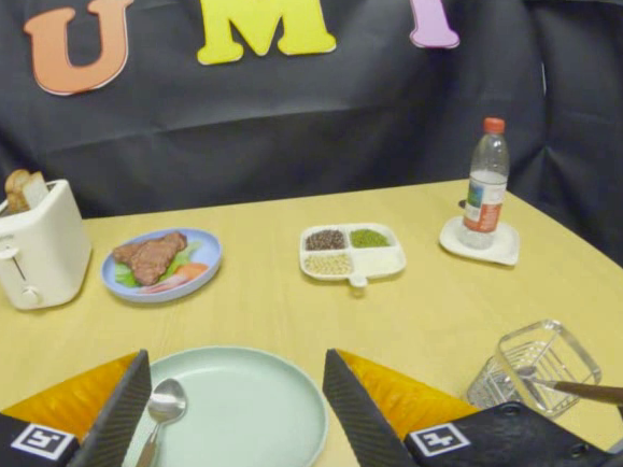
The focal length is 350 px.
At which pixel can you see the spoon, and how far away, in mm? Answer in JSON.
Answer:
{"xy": [156, 437], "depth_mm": 234}

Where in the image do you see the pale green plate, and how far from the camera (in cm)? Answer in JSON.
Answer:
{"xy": [257, 449], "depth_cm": 23.7}

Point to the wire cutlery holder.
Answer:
(531, 368)

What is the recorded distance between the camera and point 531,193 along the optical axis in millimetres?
979

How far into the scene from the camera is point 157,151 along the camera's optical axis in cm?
77.8

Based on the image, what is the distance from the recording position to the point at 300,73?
30.40 inches

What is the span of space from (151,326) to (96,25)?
0.806m

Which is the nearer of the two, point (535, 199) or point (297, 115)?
point (297, 115)

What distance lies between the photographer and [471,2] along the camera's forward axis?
2.306 ft

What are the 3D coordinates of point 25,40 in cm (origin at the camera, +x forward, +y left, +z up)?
(51.1, 70.5, 57.0)

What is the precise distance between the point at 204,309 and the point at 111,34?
2.500 ft

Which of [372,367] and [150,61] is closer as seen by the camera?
[372,367]

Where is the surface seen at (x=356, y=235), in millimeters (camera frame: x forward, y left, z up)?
(583, -77, -4)

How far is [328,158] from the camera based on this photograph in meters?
0.889

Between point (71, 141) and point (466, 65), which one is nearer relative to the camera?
point (71, 141)

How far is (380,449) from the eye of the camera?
0.275 feet

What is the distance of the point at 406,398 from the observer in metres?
0.105

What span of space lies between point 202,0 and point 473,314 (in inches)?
35.87

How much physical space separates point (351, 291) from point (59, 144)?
80.2cm

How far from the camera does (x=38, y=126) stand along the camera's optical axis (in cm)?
64.0

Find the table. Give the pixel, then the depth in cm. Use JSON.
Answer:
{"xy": [280, 319], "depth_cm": 41.9}
